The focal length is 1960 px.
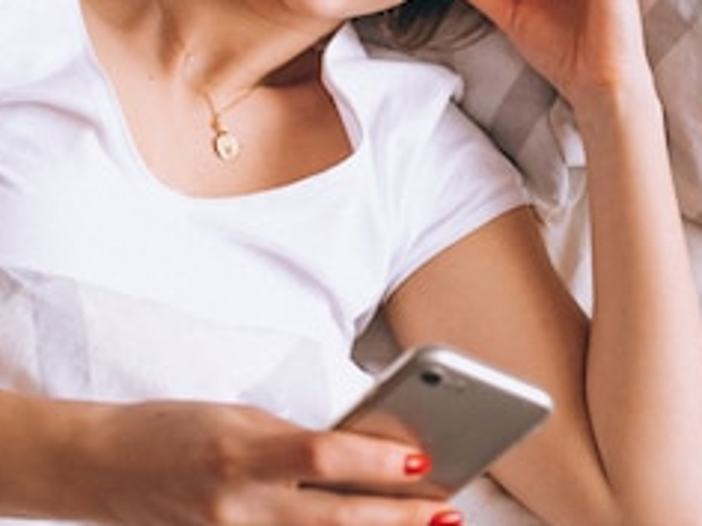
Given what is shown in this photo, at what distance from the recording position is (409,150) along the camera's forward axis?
1.40 meters

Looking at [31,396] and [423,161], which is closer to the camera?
[31,396]

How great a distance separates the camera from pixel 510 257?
4.60 ft

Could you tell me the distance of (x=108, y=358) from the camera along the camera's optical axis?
1201mm

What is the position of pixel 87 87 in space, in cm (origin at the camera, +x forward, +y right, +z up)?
(130, -17, 12)

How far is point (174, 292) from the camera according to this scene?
129 cm

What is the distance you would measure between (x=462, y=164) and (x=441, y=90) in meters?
0.06

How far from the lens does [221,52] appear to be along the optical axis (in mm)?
1378

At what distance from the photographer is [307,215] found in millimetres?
1343

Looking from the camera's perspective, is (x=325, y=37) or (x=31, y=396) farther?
(x=325, y=37)

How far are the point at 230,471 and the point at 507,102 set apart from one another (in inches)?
22.1

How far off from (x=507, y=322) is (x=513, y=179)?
12 cm

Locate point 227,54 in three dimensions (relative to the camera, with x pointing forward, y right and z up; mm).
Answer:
(1379, -87, 147)

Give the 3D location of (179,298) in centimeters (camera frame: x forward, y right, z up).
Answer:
(129, -11, -2)

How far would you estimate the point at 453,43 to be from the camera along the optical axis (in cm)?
148

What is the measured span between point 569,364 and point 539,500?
10 cm

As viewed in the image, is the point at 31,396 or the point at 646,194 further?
the point at 646,194

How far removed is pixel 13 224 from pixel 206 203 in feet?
0.43

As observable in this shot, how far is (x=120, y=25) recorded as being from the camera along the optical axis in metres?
1.36

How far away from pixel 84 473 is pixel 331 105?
1.47 ft

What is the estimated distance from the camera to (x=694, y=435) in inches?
51.8
